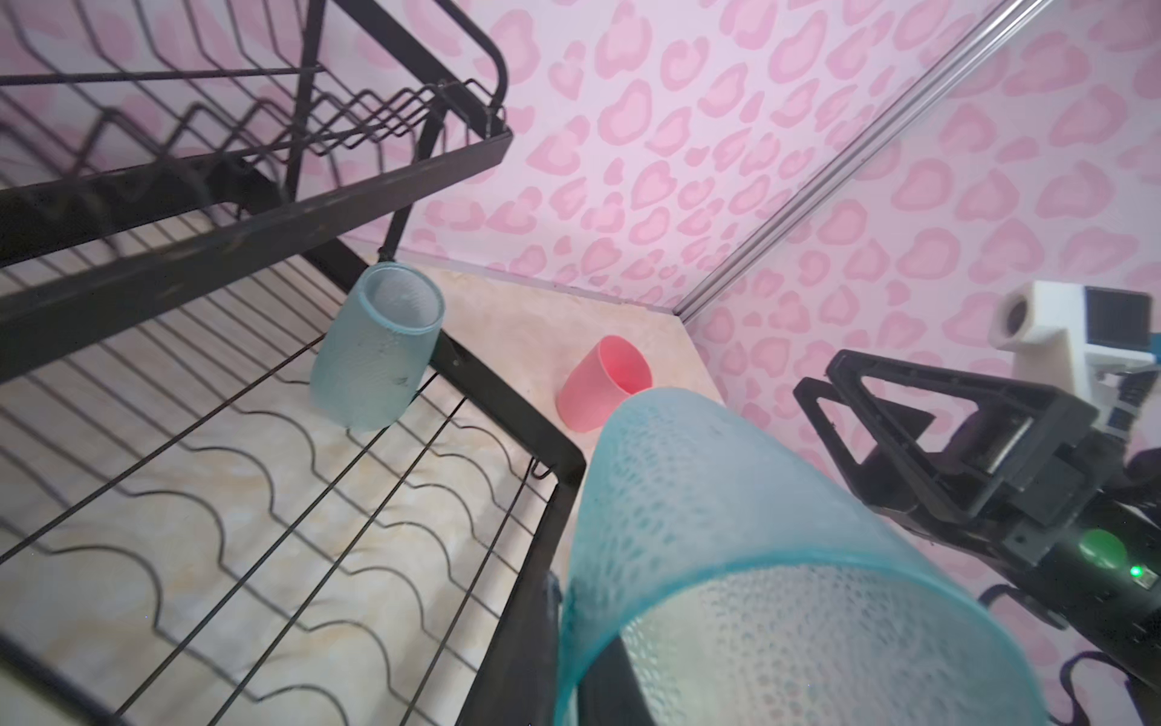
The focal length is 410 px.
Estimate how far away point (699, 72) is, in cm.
47.4
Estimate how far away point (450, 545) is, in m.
0.325
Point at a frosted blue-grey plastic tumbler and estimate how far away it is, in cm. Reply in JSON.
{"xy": [377, 349], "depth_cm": 27.1}
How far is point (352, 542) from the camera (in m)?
0.287
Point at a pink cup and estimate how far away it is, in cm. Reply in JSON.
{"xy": [586, 394], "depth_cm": 45.8}
